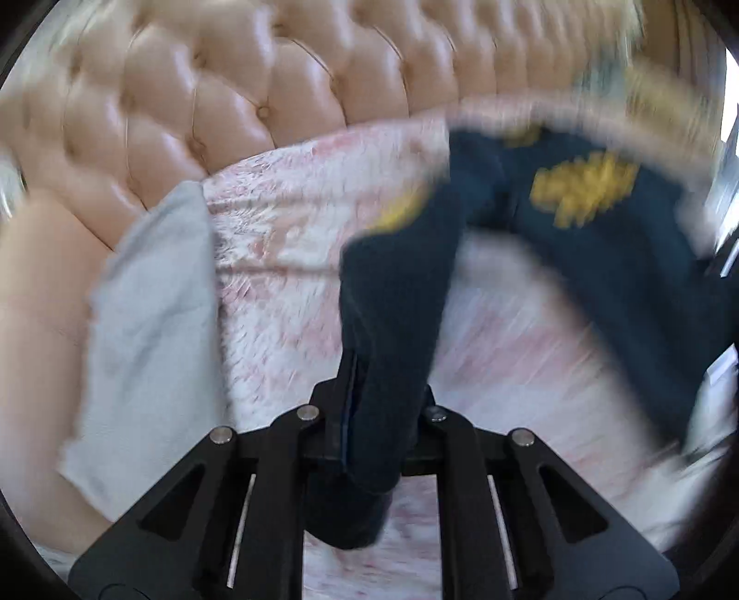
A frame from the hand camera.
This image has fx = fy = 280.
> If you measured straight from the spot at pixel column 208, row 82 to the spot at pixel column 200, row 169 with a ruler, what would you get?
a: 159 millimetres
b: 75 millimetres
a
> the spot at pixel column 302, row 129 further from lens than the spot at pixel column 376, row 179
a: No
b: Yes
b
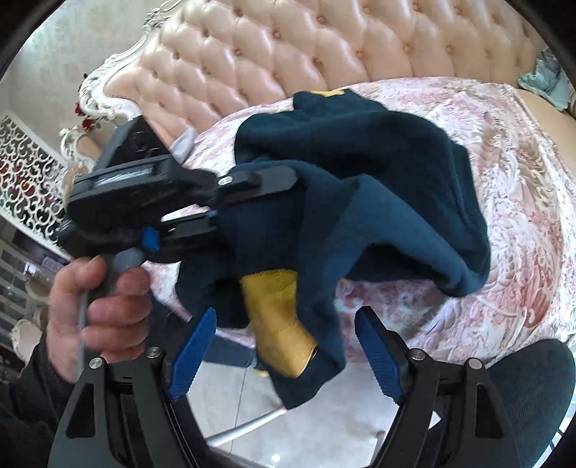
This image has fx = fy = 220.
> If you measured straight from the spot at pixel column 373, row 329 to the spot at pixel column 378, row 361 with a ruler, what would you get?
15 millimetres
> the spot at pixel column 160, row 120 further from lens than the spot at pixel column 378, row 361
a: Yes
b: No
a
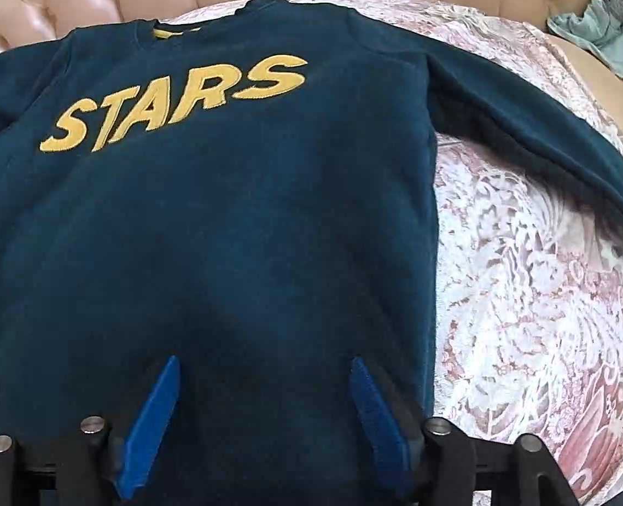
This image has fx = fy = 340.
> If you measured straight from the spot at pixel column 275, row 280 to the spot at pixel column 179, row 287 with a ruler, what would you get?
33 millimetres
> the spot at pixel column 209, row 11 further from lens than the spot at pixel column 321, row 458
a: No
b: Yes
b
